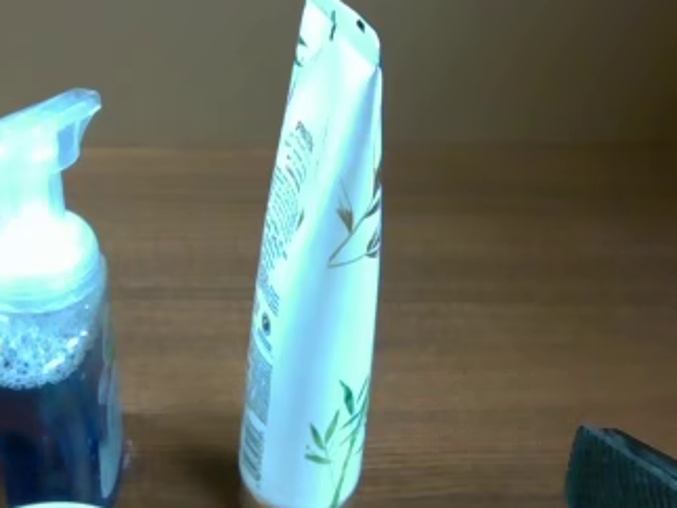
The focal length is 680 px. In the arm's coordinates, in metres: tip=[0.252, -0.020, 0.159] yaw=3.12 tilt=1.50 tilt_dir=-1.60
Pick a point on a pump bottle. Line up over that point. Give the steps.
Pump bottle: pixel (42, 336)
Spot straight below the gripper: below the image
Offset right in the image ≈ -0.070 m
Offset up in the image ≈ 0.113 m
Image right, in the arm's axes = (cos(yaw), sin(yaw)) = (cos(3.12), sin(3.12)) = (-1.000, 0.022)
Image up, in the arm's axes = (-sin(yaw), cos(yaw)) = (-0.022, -1.000)
Move = offset right × image right + offset up × image up = -0.070 × (-1.000, 0.022) + 0.113 × (-0.022, -1.000) = (0.068, -0.115) m
Goal = tip + move = (0.252, -0.020) + (0.068, -0.115) = (0.320, -0.135) m
Length of the move = √(0.068² + (-0.115)²) = 0.134 m
Lined up before the move (within 0.02 m)? 0.134 ≥ 0.02, so no
